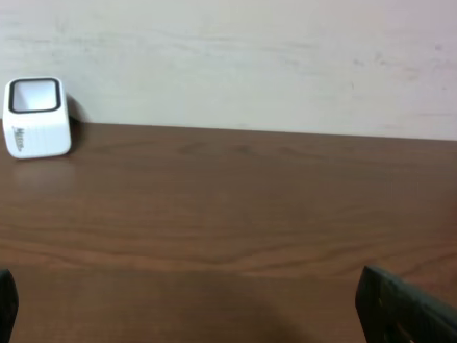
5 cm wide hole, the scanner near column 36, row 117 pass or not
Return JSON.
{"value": false}

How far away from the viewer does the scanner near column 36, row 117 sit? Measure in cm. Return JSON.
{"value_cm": 46}

